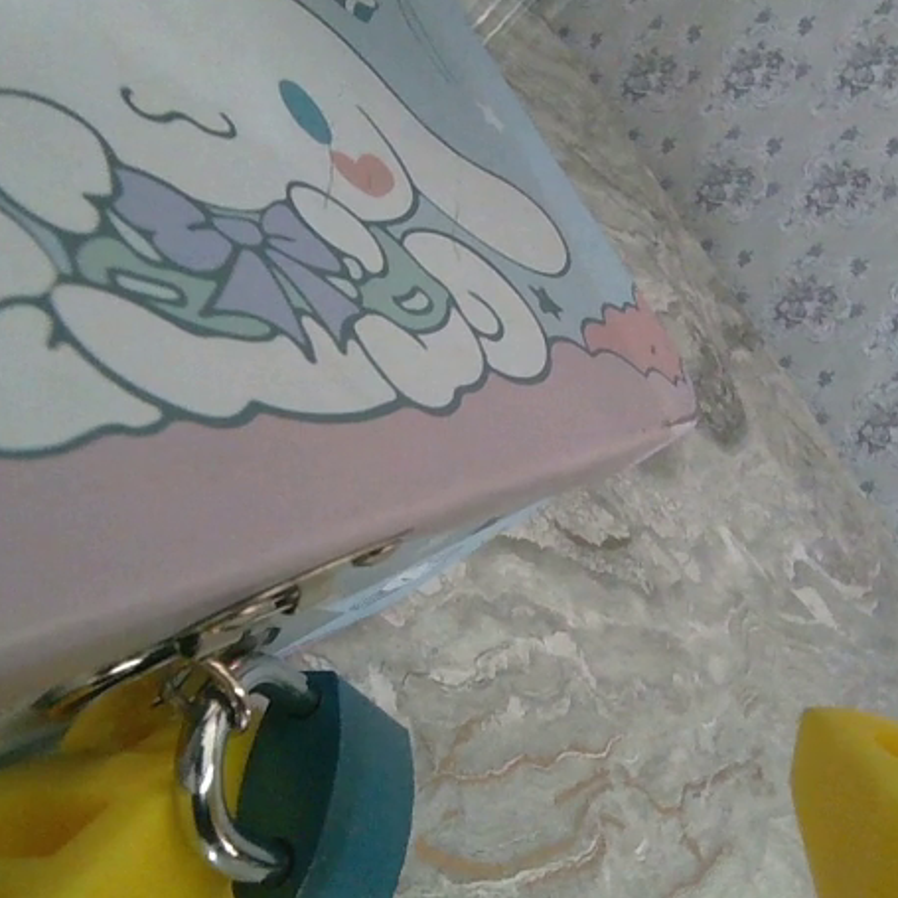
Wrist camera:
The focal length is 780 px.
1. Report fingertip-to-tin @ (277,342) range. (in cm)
approximately 6 centimetres
